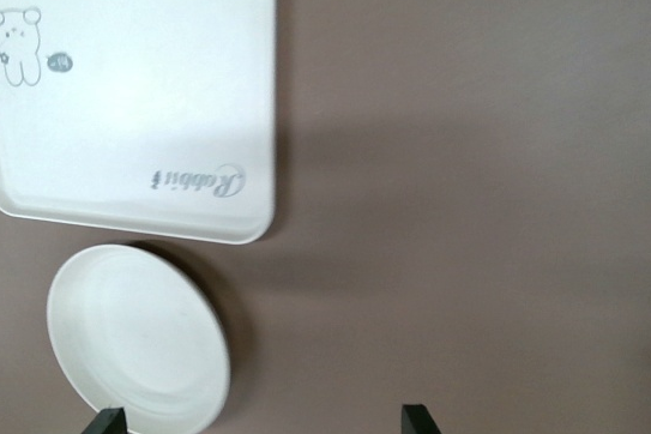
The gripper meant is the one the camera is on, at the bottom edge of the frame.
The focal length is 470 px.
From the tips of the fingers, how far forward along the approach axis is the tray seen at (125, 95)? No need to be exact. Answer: 10 in
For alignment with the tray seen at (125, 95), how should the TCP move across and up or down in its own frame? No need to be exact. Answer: left by 5 in, up by 6 in
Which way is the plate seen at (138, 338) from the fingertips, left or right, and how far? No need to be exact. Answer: left by 6 in
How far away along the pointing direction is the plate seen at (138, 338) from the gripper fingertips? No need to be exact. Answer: 11 in
